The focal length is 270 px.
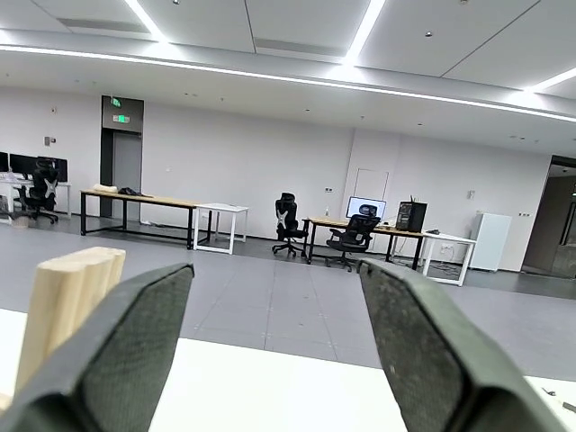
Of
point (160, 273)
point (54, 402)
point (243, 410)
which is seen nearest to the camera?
point (54, 402)

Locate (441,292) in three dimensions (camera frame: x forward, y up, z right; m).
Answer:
(0.067, -0.014, 0.039)

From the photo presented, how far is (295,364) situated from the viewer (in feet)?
1.318

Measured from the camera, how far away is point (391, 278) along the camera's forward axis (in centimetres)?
7.6

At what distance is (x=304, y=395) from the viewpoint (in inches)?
13.78

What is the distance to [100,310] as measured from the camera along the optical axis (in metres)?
0.063

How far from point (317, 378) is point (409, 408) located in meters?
0.348

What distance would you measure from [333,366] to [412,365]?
37.9cm

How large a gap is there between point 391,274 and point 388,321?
0.014 metres

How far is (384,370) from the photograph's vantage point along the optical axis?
80 mm

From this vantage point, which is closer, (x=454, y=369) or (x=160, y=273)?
(x=454, y=369)

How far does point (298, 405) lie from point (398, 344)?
1.041 feet

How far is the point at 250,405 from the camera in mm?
328

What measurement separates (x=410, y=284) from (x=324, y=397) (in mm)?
341

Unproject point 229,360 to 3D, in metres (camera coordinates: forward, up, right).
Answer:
(0.395, -0.177, -0.078)

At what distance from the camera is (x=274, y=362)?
1.325 feet

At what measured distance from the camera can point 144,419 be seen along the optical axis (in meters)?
0.069

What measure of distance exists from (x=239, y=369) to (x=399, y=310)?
0.362m

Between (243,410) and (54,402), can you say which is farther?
(243,410)

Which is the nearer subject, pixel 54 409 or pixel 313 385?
pixel 54 409

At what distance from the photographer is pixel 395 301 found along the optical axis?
0.073m

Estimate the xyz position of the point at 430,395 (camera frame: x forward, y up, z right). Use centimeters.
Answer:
(6.1, -3.5, 3.3)

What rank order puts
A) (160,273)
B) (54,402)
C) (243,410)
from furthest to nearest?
(243,410) > (160,273) > (54,402)
